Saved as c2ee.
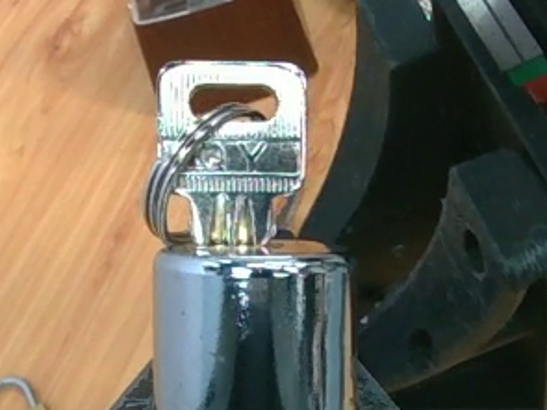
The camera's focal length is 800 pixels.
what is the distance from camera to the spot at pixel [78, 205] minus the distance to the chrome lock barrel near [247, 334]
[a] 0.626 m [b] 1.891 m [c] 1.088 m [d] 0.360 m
d

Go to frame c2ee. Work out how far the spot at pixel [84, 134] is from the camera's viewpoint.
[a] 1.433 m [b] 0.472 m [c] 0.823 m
b

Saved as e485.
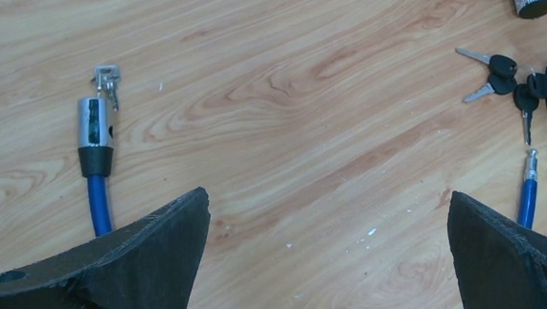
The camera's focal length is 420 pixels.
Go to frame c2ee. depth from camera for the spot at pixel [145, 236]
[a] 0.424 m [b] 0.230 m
a

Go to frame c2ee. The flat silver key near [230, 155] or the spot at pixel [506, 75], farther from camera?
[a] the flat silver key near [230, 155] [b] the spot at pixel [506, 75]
b

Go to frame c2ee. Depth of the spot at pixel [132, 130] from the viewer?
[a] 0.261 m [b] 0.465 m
b

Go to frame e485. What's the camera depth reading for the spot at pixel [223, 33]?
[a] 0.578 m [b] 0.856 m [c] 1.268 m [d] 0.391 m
d

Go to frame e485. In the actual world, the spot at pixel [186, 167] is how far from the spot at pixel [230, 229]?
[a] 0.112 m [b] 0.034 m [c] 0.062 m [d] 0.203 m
c

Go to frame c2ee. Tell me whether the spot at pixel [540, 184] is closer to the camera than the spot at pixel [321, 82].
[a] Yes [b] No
a

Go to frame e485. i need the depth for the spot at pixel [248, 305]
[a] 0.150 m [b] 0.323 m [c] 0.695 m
b

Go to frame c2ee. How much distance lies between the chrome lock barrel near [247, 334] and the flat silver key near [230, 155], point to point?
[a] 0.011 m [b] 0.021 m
b

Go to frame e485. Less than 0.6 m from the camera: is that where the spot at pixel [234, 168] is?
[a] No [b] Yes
b

